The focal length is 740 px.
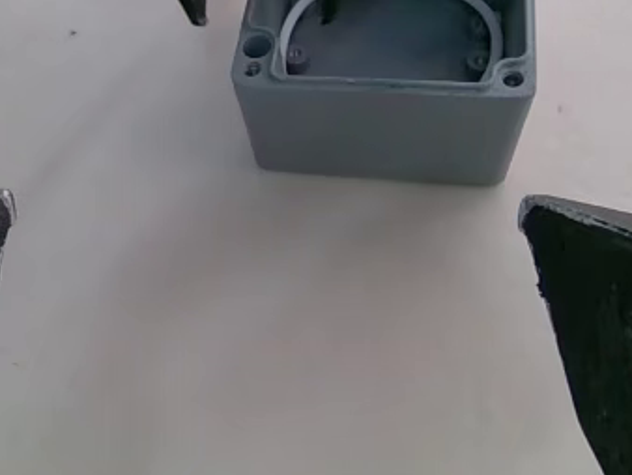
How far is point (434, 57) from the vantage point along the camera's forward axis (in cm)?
22.1

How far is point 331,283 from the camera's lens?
0.205 meters

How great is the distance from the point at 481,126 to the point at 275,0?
0.068 metres

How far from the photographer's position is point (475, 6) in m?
0.222

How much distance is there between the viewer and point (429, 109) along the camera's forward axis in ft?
0.602

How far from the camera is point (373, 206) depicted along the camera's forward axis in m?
0.216

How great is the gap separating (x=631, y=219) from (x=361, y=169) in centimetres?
12.8

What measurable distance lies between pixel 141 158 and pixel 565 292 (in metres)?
0.160

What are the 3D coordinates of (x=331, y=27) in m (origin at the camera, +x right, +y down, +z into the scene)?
(0.005, -0.064, 0.227)

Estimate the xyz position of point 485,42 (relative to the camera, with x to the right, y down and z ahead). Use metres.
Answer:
(0.048, -0.056, 0.219)

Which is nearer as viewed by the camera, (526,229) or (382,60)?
(526,229)

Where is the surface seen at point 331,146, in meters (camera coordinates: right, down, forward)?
(0.004, -0.025, 0.206)

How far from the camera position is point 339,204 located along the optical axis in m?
0.217

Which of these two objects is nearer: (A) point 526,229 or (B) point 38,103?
(A) point 526,229

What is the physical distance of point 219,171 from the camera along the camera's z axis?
0.225 metres

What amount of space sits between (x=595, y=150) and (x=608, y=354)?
0.463 feet

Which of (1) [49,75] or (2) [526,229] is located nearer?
(2) [526,229]

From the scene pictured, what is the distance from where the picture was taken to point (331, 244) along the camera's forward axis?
211 mm

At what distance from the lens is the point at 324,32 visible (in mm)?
226

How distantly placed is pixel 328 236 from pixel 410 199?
0.026 m

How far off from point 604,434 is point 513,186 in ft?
0.434
